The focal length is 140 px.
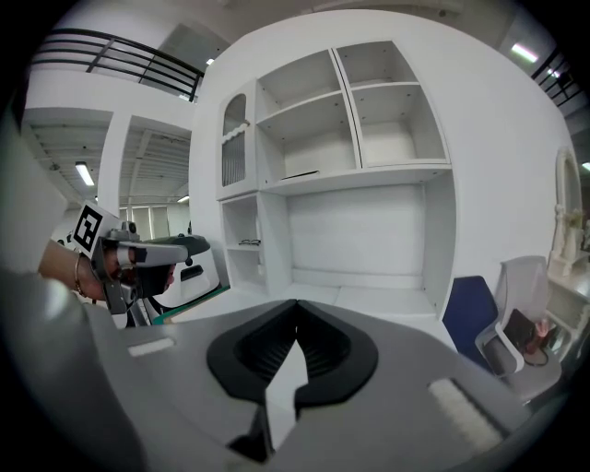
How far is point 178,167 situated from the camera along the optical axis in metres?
2.514

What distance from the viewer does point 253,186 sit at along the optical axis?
0.547 m

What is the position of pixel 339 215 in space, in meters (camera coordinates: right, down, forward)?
(0.209, -0.088, 0.669)

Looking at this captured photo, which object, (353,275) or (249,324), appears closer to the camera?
(249,324)

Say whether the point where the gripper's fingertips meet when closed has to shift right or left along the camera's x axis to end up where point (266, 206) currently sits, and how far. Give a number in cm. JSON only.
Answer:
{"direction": "left", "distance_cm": 13.0}

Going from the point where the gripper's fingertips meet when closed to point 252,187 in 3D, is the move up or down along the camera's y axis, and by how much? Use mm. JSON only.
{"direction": "up", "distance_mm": 244}

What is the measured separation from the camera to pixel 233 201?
649 mm

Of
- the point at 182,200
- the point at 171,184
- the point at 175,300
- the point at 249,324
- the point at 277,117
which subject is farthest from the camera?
the point at 182,200

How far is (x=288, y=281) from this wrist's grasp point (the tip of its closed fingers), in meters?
0.694

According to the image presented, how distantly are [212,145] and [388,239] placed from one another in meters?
1.545

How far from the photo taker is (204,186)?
1156 millimetres

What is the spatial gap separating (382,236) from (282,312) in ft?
2.112

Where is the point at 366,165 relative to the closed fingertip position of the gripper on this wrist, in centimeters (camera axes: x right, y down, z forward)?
(21.7, -26.0, 26.8)

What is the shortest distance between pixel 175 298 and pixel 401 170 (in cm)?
124.0

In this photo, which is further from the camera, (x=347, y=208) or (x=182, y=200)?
(x=182, y=200)

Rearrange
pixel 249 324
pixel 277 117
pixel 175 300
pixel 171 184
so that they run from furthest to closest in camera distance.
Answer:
1. pixel 171 184
2. pixel 175 300
3. pixel 277 117
4. pixel 249 324

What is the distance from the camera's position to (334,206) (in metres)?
0.676

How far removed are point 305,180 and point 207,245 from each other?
2.942 ft

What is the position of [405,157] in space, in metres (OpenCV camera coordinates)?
(0.487, -0.344, 0.488)

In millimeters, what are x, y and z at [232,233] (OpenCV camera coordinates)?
(-368, 4, 746)

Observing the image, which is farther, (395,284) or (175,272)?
(175,272)

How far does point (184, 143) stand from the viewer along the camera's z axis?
1.734 meters

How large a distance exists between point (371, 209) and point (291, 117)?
55.2 centimetres

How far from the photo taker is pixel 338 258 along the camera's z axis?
27.40 inches

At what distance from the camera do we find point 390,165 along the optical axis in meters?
0.343

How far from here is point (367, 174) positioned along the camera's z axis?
0.401 m

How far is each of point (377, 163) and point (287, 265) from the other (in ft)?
2.089
